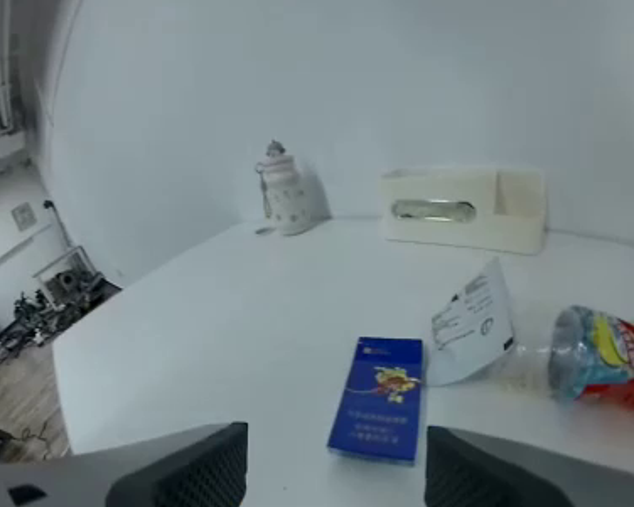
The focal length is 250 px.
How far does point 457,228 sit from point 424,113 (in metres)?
0.195

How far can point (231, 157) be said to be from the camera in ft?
2.263

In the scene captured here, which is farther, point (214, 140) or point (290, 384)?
point (214, 140)

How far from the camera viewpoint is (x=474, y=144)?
14.07 inches

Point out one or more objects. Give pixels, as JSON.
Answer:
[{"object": "paper slip", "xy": [469, 322]}, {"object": "blue packet", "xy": [380, 398]}]

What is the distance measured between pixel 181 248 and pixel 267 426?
1.073 meters

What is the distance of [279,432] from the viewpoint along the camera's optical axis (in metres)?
0.200

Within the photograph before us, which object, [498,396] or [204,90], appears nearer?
[498,396]

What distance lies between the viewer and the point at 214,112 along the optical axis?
0.649 metres

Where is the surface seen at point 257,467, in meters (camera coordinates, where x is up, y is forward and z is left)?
(-0.185, 0.171, 0.055)

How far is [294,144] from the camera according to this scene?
559 millimetres

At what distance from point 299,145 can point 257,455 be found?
1.829 ft

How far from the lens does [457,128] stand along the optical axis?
36.4cm

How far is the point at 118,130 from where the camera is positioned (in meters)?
0.995

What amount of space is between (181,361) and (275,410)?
179 mm

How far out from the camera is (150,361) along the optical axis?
32.9 centimetres

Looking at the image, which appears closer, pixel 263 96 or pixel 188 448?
pixel 188 448

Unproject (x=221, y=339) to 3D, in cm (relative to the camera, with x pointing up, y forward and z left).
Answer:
(-12.0, 34.1, 14.0)
